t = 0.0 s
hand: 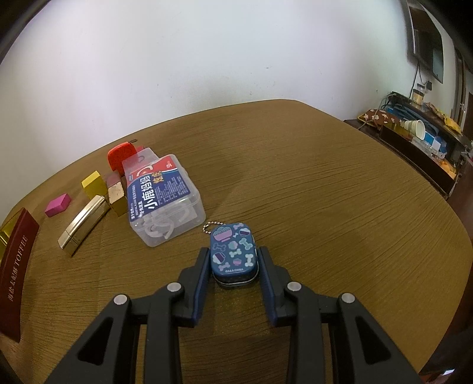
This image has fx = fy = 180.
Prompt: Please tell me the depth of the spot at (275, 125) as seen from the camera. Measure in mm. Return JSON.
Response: {"value_mm": 312}

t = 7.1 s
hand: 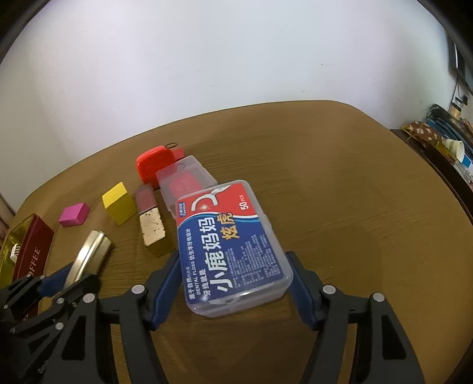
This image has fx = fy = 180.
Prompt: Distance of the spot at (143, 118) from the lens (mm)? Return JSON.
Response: {"value_mm": 371}

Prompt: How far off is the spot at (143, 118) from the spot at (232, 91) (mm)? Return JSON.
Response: {"value_mm": 225}

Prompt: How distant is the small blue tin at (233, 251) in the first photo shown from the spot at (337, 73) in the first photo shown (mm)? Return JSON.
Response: {"value_mm": 741}

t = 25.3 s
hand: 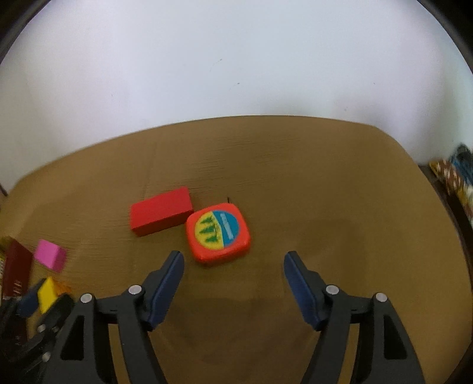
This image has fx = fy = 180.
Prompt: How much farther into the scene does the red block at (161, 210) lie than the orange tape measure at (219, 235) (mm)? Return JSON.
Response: {"value_mm": 21}

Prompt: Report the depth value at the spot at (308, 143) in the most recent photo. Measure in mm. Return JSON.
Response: {"value_mm": 245}

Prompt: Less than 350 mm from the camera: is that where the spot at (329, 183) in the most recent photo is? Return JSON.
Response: {"value": true}

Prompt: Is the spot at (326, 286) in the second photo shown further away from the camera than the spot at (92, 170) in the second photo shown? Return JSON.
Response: {"value": false}

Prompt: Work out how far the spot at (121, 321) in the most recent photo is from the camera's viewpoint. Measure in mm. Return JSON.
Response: {"value_mm": 46}

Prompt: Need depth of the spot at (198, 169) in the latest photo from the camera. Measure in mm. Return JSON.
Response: {"value_mm": 219}

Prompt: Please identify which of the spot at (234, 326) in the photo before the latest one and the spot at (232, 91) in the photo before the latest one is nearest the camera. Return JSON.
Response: {"value": "spot at (234, 326) in the photo before the latest one"}

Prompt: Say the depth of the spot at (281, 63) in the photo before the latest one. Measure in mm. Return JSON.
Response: {"value_mm": 335}

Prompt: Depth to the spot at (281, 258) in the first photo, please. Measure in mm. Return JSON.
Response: {"value_mm": 133}

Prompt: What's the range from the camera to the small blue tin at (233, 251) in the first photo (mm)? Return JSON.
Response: {"value_mm": 112}

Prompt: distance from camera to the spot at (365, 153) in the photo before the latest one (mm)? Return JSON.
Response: {"value_mm": 210}

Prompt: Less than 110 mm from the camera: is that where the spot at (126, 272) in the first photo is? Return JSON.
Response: {"value": false}

